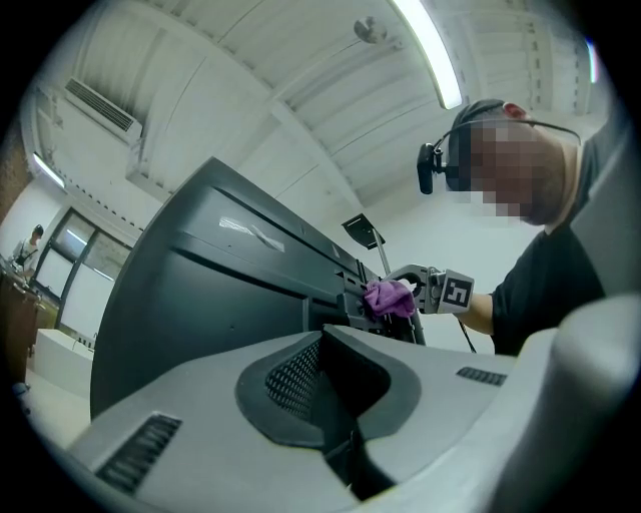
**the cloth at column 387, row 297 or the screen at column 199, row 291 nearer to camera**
the screen

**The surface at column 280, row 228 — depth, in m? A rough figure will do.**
roughly 0.33 metres

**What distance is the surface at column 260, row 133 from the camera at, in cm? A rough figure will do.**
roughly 114 centimetres

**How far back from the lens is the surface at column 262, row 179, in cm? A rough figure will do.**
roughly 156 centimetres

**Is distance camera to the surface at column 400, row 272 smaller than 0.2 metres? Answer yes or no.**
no

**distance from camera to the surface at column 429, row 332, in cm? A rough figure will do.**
roughly 91 centimetres

